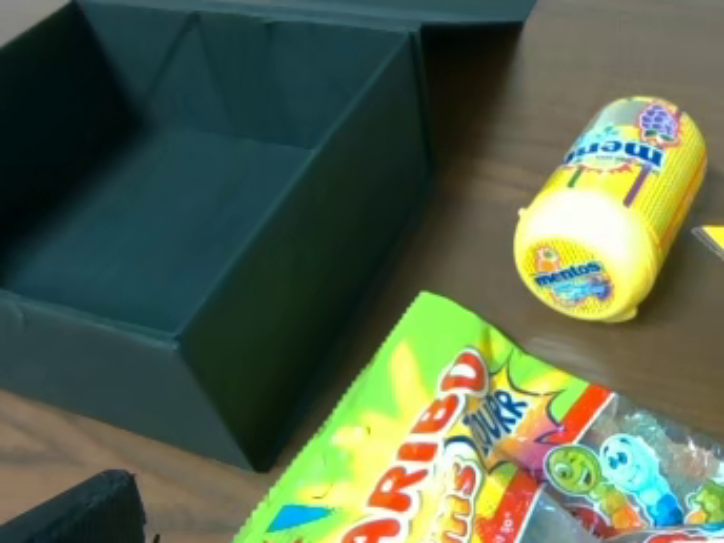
The photo places the yellow can at a depth of 250 mm.
The longest visible dimension of the yellow can is 99 mm.
The physical width of the yellow can comes out to 53 mm.
